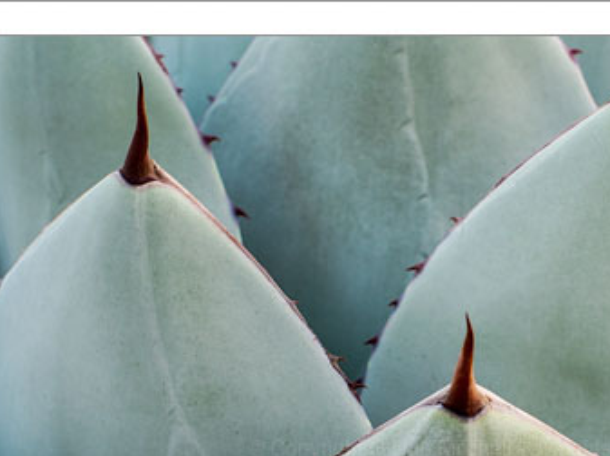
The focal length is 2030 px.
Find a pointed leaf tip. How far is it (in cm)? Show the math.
Position in the image: (140, 147)
Edge pixels: (138, 185), (140, 73)
Apparent span = sqrt((140 - 138)^2 + (185 - 73)^2) = 112 px
Physical span: about 2.2 cm
Distance from the camera = focal length * physical span / apparent span = 2030 * 2.2 / 112 = 39.9 cm
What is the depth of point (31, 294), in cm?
41.8
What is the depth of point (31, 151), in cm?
46.3
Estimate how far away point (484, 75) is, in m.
0.464
